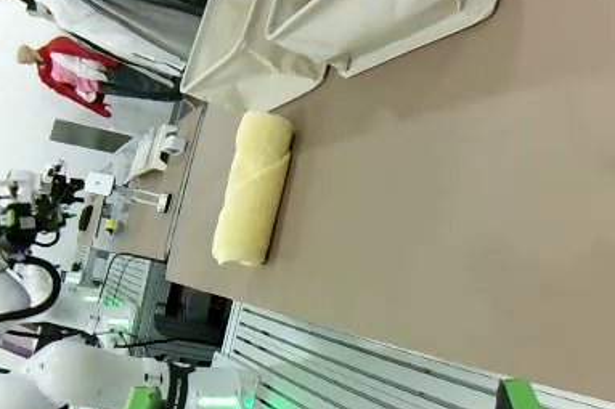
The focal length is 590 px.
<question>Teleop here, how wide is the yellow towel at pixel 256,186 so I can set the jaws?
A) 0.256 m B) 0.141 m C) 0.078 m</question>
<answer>C) 0.078 m</answer>
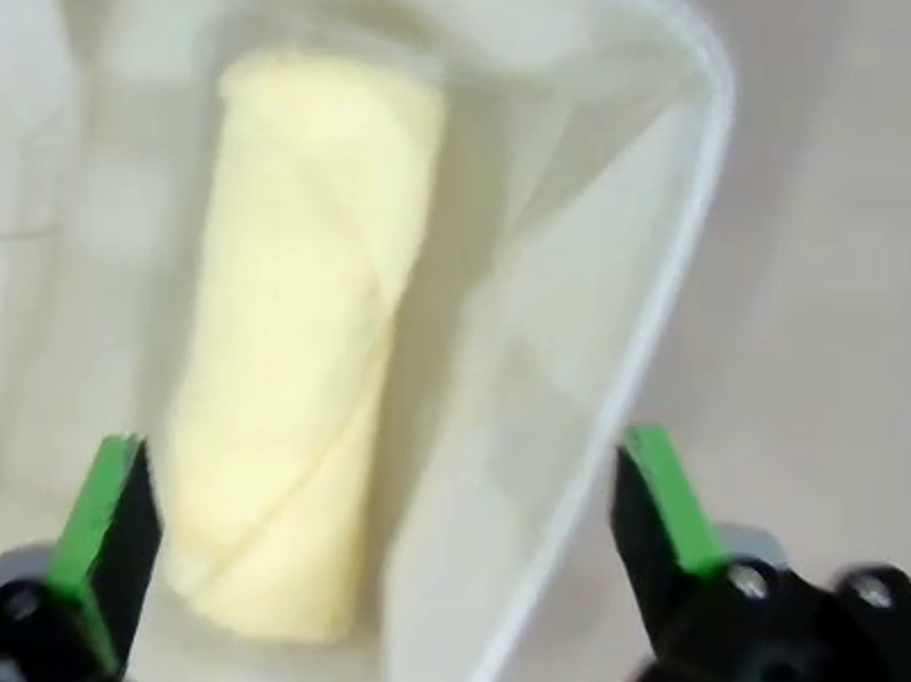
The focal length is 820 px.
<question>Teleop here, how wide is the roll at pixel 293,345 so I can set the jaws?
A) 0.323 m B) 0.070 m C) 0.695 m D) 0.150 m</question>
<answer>B) 0.070 m</answer>
